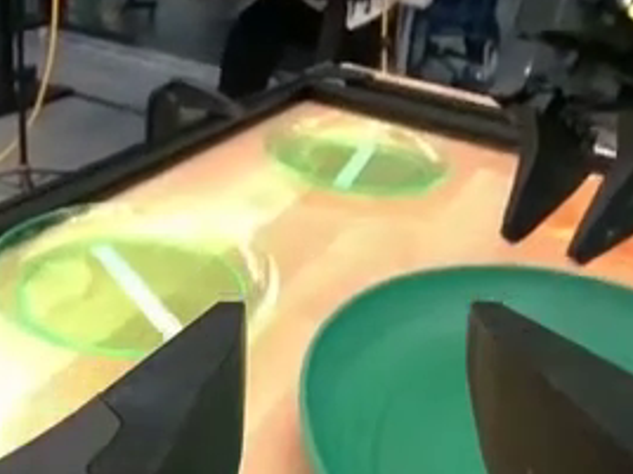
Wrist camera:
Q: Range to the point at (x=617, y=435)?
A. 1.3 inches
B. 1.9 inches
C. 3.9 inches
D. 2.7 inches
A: D
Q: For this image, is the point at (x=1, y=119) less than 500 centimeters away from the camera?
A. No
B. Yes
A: B
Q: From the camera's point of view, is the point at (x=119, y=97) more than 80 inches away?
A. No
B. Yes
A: B
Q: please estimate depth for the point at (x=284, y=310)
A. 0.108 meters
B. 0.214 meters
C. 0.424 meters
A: C
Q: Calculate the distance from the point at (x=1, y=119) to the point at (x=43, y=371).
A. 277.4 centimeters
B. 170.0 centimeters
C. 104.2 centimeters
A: A
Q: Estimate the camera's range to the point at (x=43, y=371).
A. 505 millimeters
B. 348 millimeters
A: B
